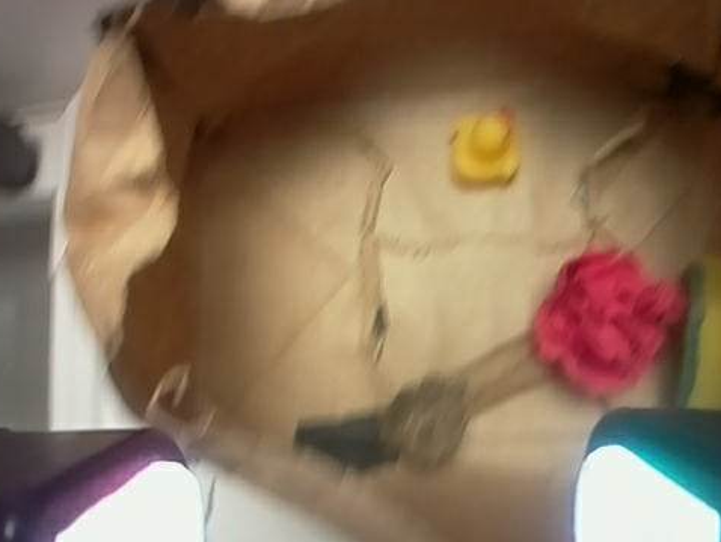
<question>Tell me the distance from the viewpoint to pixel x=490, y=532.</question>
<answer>Roughly 8.3 inches</answer>
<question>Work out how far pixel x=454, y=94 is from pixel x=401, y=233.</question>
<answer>Roughly 2.9 inches</answer>
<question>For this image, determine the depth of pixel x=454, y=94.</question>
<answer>Roughly 9.7 inches</answer>
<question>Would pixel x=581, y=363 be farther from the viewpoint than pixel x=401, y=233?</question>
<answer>No</answer>
